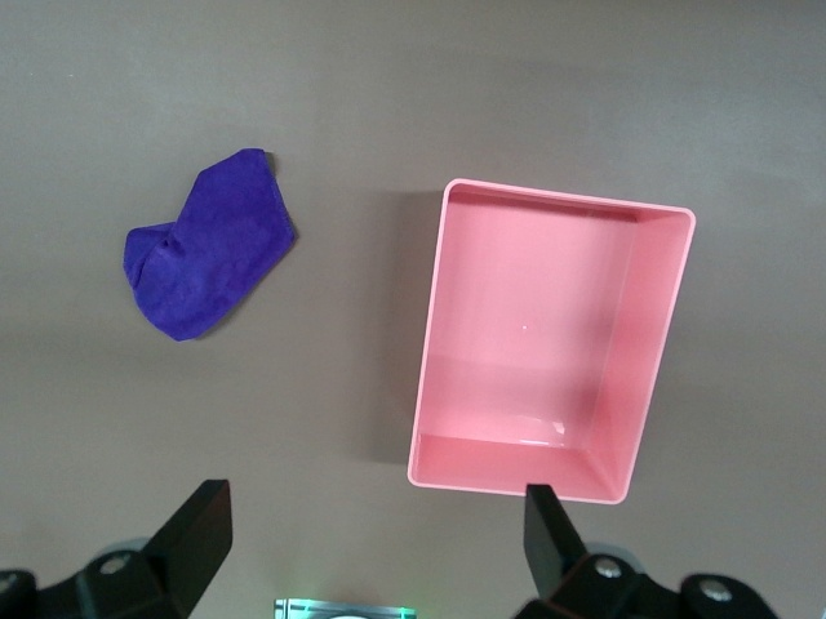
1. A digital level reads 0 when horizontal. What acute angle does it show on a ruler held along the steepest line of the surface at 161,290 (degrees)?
9
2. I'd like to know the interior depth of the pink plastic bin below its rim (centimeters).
9.4
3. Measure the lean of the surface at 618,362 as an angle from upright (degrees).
3
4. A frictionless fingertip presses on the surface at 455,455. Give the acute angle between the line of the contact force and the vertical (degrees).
86
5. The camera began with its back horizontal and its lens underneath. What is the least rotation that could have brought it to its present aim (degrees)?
14
